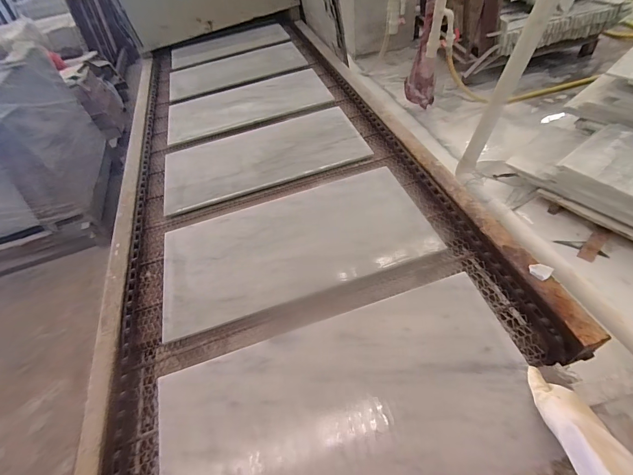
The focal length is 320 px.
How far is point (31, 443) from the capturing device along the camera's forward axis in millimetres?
1267

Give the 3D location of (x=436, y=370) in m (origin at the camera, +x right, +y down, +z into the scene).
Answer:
(0.203, 0.224, 0.542)

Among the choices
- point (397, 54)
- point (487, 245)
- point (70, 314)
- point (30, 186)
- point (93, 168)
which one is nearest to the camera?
point (487, 245)

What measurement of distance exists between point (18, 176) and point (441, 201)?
1591 millimetres

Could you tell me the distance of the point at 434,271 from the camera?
0.671 metres

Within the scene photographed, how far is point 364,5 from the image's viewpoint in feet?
7.611

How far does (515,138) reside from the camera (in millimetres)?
1857

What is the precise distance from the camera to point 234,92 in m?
1.098

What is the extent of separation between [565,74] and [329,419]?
271.6 centimetres

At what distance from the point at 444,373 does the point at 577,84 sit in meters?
2.573

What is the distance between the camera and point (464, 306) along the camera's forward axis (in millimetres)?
577

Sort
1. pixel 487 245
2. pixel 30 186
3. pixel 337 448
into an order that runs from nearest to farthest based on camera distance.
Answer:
pixel 337 448
pixel 487 245
pixel 30 186

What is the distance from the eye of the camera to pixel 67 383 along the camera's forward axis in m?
1.400

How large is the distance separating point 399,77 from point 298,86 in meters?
1.575

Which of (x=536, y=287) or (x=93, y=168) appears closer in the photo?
(x=536, y=287)

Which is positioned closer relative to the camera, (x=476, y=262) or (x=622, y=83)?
(x=476, y=262)

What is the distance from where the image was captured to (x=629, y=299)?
4.096ft

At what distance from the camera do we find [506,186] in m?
1.649

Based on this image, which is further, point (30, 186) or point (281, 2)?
point (281, 2)

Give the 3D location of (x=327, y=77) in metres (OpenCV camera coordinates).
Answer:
(0.043, -0.608, 1.222)

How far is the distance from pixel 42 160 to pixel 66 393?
38.78 inches

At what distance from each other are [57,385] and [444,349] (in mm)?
1652

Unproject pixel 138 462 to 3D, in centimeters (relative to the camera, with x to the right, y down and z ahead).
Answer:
(-29.1, 36.7, 52.4)
